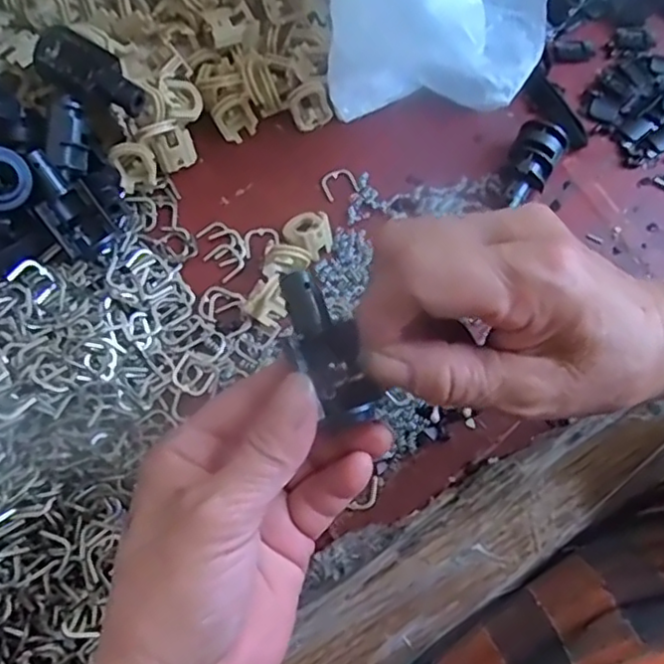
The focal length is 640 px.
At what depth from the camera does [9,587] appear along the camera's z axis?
26.4cm

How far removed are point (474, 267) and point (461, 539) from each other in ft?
0.52

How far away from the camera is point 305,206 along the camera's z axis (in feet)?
1.16

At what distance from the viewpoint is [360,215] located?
0.35 meters

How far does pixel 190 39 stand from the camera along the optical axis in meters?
0.36

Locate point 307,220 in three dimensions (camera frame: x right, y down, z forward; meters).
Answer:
(-0.013, -0.060, 0.346)

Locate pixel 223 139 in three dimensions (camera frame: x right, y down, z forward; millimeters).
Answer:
(-61, -109, 365)

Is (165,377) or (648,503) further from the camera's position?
(165,377)

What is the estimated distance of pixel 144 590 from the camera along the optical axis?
0.18 m

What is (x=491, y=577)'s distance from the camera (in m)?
0.28

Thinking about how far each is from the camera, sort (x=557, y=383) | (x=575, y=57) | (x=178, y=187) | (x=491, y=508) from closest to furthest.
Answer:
(x=557, y=383) → (x=491, y=508) → (x=178, y=187) → (x=575, y=57)

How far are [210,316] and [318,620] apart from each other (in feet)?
0.50

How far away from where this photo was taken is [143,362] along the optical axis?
314mm

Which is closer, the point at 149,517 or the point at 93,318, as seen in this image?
the point at 149,517

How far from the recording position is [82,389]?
11.56 inches

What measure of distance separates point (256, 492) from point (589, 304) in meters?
0.11

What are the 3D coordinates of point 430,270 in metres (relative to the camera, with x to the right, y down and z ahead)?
(0.027, -0.017, 0.176)

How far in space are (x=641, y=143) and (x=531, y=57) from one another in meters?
0.13

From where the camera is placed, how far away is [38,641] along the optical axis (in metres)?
0.27

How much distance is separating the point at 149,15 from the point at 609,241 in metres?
0.28

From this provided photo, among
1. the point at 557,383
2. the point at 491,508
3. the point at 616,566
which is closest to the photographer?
the point at 557,383

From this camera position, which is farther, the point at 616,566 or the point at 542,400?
the point at 616,566

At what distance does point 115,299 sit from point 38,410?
66mm
